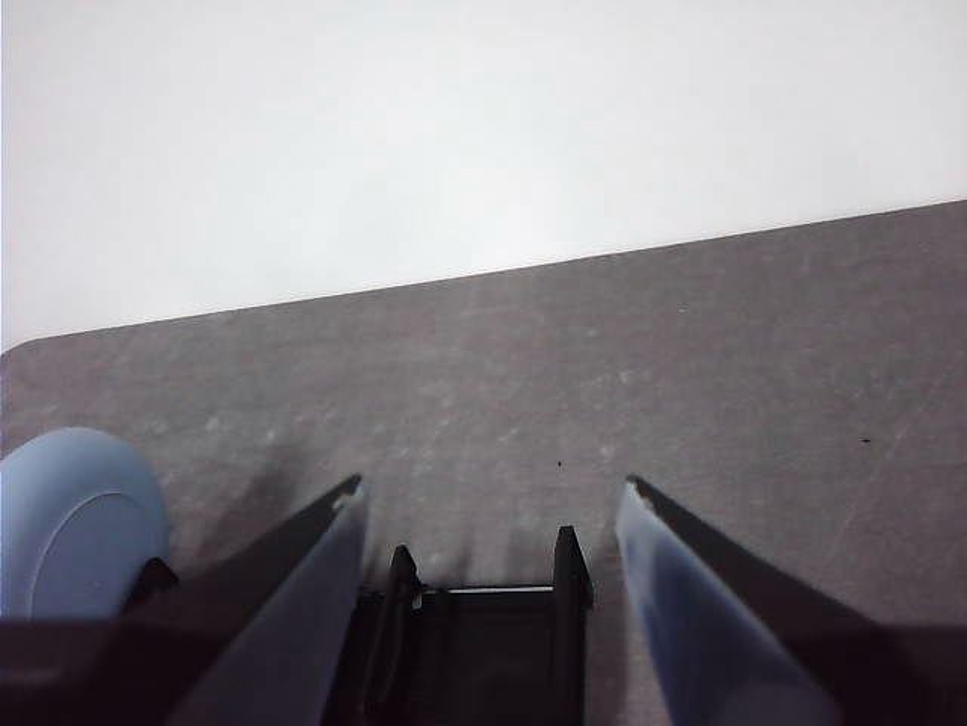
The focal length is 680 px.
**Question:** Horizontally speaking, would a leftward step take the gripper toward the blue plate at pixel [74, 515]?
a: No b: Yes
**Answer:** b: Yes

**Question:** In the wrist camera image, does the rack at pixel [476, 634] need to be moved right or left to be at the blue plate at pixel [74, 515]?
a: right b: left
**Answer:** b: left

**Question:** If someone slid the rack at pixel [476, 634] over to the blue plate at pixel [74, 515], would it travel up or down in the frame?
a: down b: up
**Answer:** b: up

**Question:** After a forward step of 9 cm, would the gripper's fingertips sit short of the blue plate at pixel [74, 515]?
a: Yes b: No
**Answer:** a: Yes

